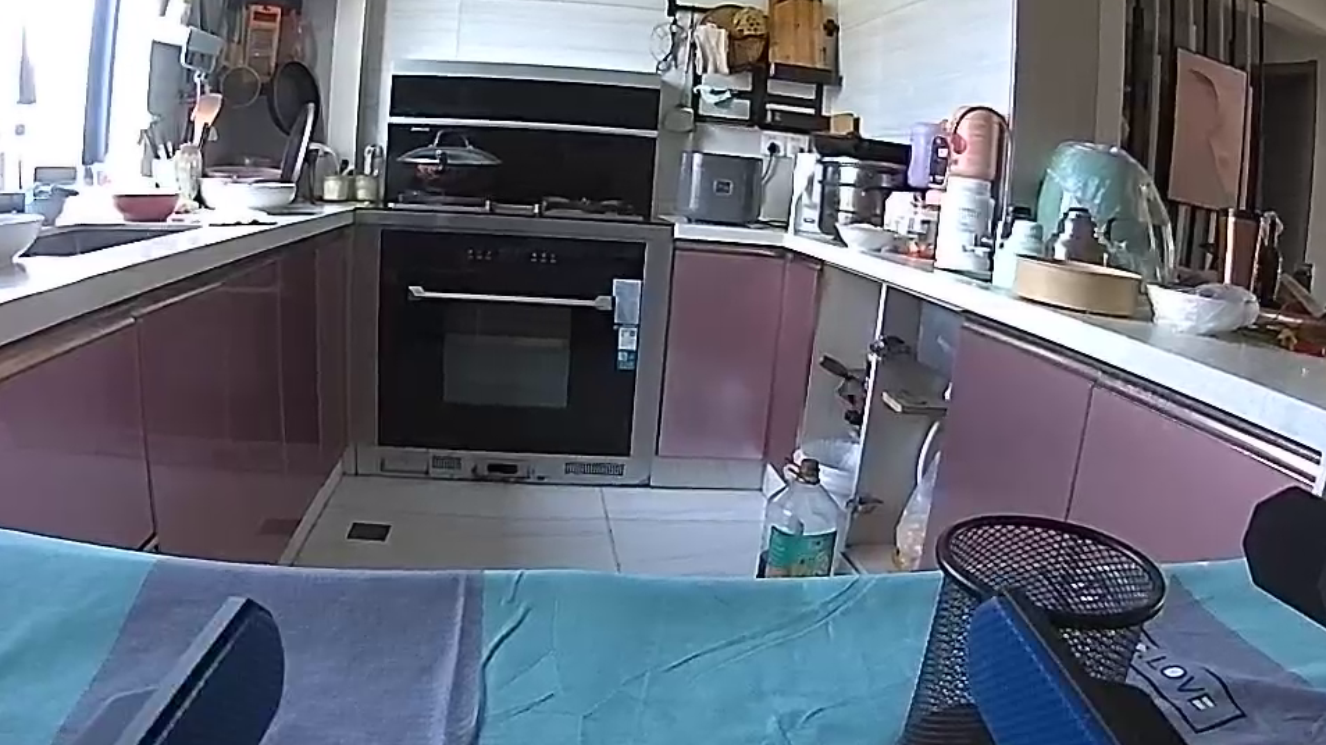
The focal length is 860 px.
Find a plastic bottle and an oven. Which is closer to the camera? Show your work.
Plastic bottle: pixel (804, 513), depth ≈ 182.8 cm
Oven: pixel (517, 337), depth ≈ 238.9 cm
Comparison: 182.8 < 238.9
Closer: plastic bottle
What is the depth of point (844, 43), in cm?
274.9
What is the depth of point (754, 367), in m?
2.477
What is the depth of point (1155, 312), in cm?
108.3
